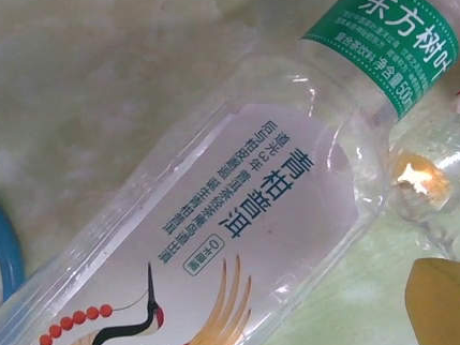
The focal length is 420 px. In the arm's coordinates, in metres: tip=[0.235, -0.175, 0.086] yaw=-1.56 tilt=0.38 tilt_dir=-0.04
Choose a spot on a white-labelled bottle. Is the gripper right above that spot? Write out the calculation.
White-labelled bottle: pixel (257, 191)
Going straight down, the gripper lands at: (196, 230)
Offset right in the picture ≈ 0.016 m
Offset up in the picture ≈ 0.011 m
Picture right, in the arm's axes = (cos(yaw), sin(yaw)) = (cos(-1.56), sin(-1.56)) = (0.011, -1.000)
Picture up, in the arm's axes = (-sin(yaw), cos(yaw)) = (1.000, 0.011)
Move = offset right × picture right + offset up × picture up = 0.016 × (0.011, -1.000) + 0.011 × (1.000, 0.011) = (0.011, -0.016) m
Target = tip + move = (0.235, -0.175) + (0.011, -0.016) = (0.246, -0.191) m
Distance to move = √(0.011² + (-0.016)²) = 0.019 m
Lined up (within 0.02 m)? 0.019 < 0.02, so yes
